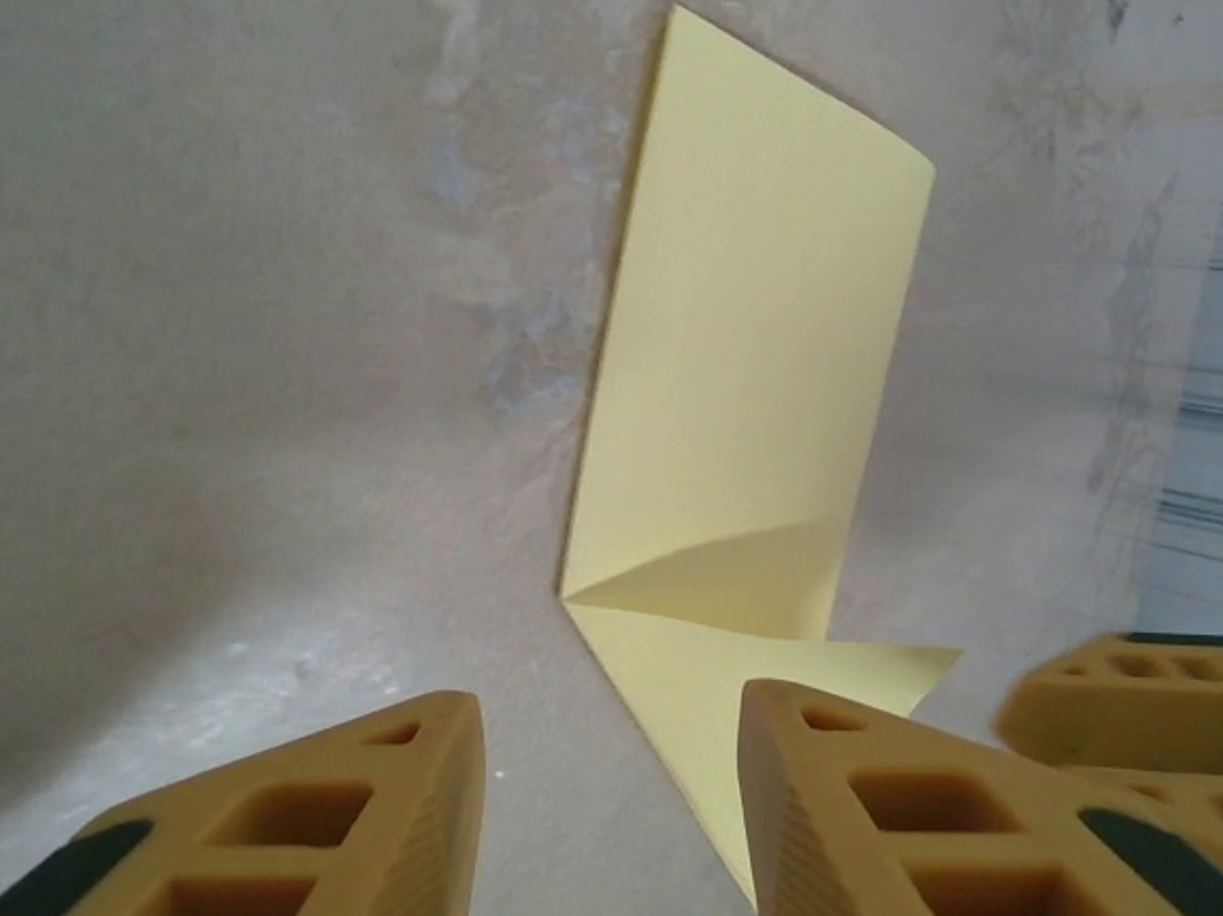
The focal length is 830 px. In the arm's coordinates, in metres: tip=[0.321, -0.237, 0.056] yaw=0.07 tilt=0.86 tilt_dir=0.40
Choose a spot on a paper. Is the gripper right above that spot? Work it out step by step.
Paper: at (755, 337)
Going straight down, the gripper lands at: (400, 614)
Error right in the picture ≈ 0.087 m
Error up in the picture ≈ 0.034 m
Picture right, in the arm's axes = (cos(yaw), sin(yaw)) = (cos(0.07), sin(0.07)) = (0.998, 0.070)
Picture up, in the arm's axes = (-sin(yaw), cos(yaw)) = (-0.070, 0.998)
Move = error right · picture right + error up · picture up = 0.087 · (0.998, 0.070) + 0.034 · (-0.070, 0.998) = (0.084, 0.040) m
Goal = tip + move = (0.321, -0.237) + (0.084, 0.040) = (0.405, -0.197) m
Length of the move = √(0.084² + 0.040²) = 0.093 m
Lined up (within 0.02 m)? 0.093 ≥ 0.02, so no
